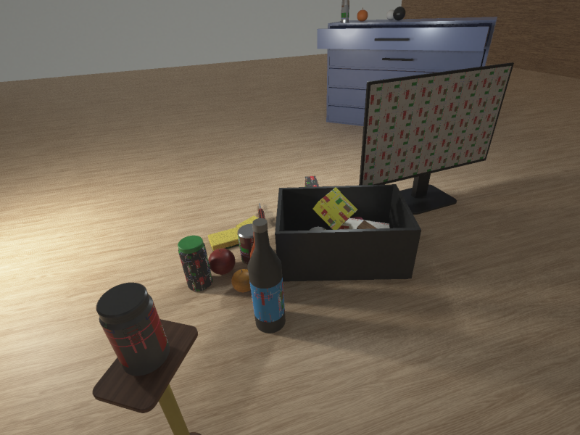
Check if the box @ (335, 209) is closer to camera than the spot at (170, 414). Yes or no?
no
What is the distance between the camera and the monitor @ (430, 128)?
1165 mm
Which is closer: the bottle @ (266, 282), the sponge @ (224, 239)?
the bottle
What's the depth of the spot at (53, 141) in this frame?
2138 mm
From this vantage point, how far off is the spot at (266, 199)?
1390 mm
